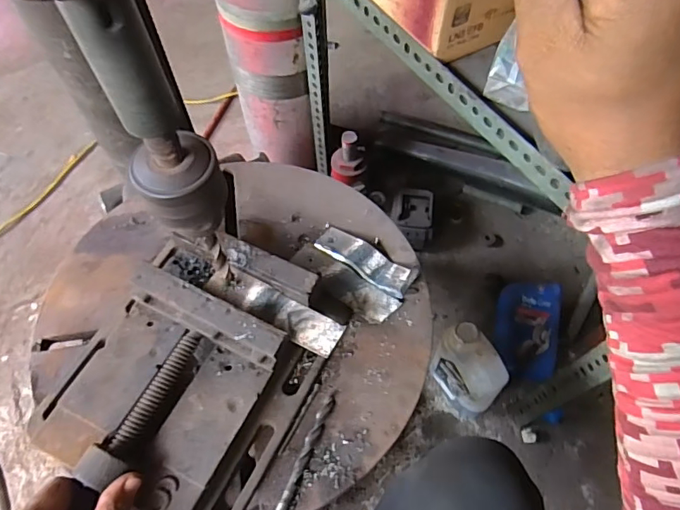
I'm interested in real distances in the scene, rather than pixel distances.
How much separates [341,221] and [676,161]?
1.321 ft

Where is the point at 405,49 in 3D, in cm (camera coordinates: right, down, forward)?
(7.5, -23.2, 56.7)

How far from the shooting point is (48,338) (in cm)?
50.1

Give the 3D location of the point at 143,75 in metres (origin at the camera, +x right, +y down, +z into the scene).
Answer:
(-0.094, -0.086, 0.246)

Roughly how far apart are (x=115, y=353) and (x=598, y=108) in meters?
0.424

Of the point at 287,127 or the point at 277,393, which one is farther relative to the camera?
the point at 287,127

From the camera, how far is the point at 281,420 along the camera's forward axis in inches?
17.51

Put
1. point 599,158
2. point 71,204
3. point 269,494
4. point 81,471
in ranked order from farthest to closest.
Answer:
point 71,204 → point 269,494 → point 81,471 → point 599,158

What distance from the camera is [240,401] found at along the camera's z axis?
42.3 cm

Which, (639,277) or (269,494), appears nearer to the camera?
(639,277)

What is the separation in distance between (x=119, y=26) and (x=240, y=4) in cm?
57.6

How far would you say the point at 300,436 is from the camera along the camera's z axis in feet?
1.472

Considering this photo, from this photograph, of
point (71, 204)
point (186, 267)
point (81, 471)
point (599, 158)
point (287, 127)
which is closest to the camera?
point (599, 158)

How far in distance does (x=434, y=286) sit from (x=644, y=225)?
78.4 centimetres

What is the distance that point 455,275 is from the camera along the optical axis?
992mm

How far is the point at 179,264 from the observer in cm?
49.3

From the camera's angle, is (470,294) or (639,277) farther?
(470,294)

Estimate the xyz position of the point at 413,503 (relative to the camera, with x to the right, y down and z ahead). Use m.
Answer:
(0.061, 0.207, 0.400)

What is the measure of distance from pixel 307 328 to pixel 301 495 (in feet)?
0.471

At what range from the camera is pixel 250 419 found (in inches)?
16.87

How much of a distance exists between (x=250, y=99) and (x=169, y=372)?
0.620m

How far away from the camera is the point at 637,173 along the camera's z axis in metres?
0.183

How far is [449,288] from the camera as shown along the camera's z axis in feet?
3.216
